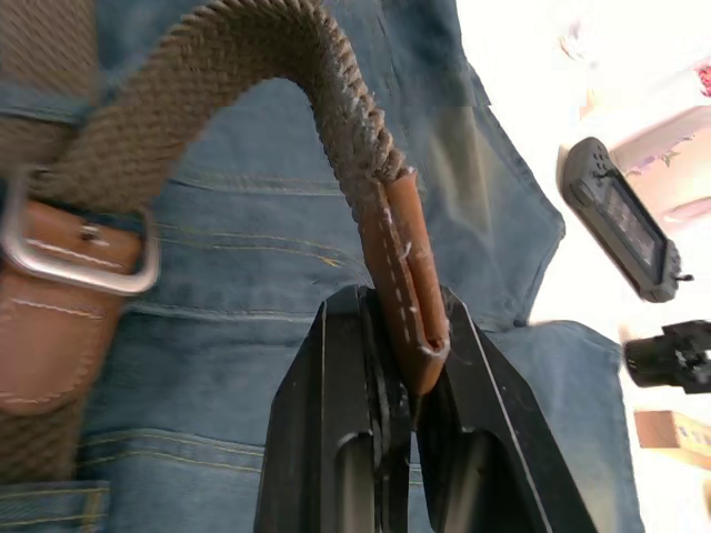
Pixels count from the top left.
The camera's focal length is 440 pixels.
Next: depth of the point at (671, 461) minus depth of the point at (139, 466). about 0.260 meters
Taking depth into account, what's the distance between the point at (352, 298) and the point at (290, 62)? about 0.052 meters
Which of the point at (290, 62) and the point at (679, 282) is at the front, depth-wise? the point at (290, 62)
